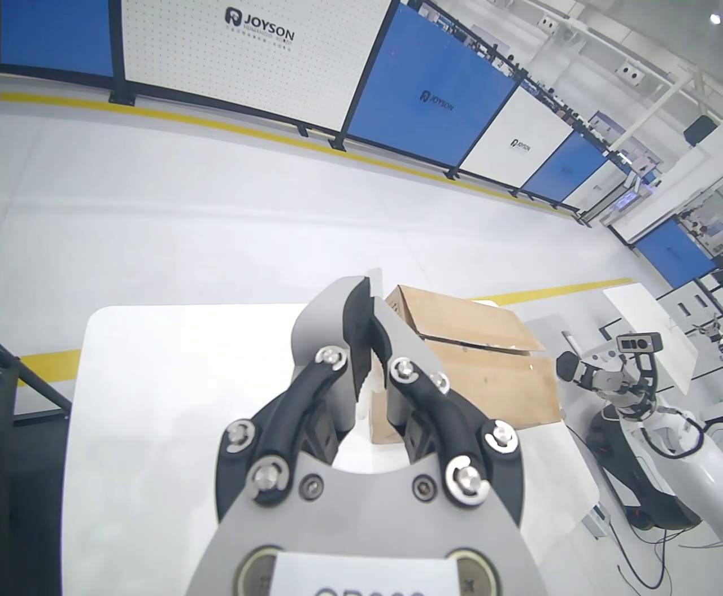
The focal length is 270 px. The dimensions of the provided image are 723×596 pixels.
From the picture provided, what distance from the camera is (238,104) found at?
5.921ft

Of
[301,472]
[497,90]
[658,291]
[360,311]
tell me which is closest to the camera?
[301,472]

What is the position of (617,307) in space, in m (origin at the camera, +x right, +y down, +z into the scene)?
(1.183, 0.042, 1.209)

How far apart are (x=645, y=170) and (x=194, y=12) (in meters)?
5.79

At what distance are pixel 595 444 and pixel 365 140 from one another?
2.76 m

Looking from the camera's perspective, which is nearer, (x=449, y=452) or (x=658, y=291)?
(x=449, y=452)

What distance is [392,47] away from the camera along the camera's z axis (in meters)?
1.79

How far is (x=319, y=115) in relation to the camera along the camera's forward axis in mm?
2048

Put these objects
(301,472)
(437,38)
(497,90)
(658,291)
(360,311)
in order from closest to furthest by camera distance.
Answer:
(301,472)
(360,311)
(437,38)
(497,90)
(658,291)

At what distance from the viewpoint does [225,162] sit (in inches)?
63.87

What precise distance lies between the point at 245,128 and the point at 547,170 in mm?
3408

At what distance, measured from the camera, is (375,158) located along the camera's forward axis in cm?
245.4

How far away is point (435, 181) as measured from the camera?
2.70 metres

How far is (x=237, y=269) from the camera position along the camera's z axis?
1.25 metres

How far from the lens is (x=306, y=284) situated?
53.46 inches

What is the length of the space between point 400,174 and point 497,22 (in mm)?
2661

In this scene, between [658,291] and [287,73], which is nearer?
[287,73]

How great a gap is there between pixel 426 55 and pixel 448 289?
1733 millimetres

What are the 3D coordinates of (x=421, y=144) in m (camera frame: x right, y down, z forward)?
(0.532, -1.470, 2.529)

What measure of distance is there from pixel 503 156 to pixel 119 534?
12.048ft

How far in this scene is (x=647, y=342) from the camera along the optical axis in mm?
448

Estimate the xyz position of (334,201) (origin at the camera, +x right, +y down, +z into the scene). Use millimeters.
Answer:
(-212, -673, 1851)

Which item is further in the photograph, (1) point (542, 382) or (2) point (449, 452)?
(1) point (542, 382)
